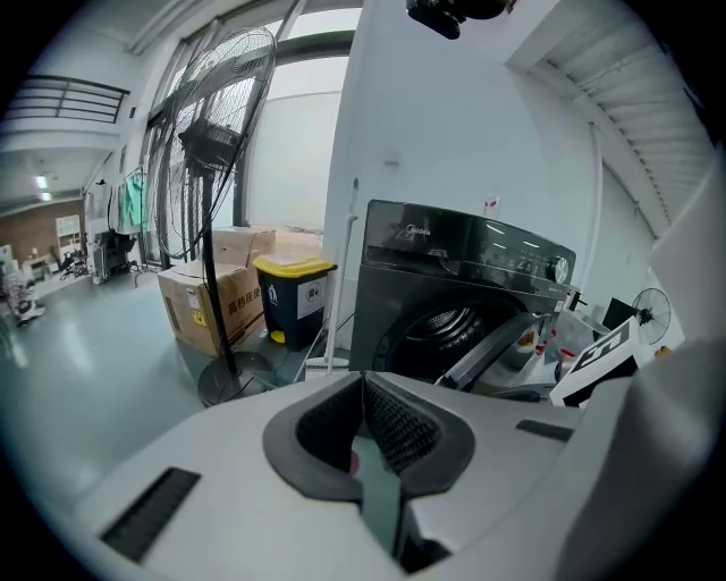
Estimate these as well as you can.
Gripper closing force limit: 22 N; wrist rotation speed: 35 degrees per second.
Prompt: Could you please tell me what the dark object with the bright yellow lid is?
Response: A trash bin

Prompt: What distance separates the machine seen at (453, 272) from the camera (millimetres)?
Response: From the viewpoint of this photo, the machine seen at (453, 272) is 341 millimeters away.

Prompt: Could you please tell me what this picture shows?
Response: A gripper is in front of a dark washing machine with its door open, in a bright indoor space with a fan, cardboard boxes and a bin nearby.

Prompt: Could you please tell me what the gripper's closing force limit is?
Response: The gripper's closing force limit is 22 N.

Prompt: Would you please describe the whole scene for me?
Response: This is a wide, fisheye view of a large, bright room with white walls, a smooth floor and tall windows. A dark front-loading washing machine stands open near the gripper, with a pedestal fan, cardboard boxes and a yellow-lidded bin to its left. Further back on the left, there are clothes on a rack and various pieces of equipment.

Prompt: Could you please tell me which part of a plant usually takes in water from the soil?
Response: The roots usually take in water from the soil.

